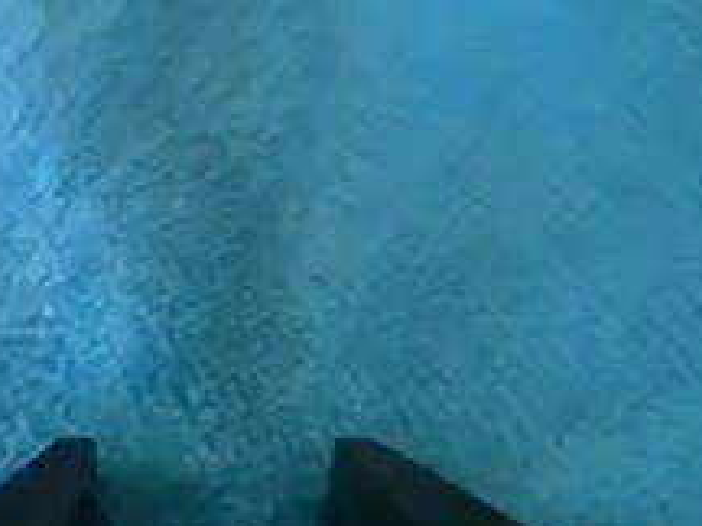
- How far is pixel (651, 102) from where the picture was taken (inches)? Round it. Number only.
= 6
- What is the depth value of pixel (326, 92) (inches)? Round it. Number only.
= 5
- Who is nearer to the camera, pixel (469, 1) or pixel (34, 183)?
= pixel (34, 183)
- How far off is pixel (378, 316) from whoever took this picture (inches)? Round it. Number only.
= 5
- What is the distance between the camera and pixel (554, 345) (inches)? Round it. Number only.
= 5
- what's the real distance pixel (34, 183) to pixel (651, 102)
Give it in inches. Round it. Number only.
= 3
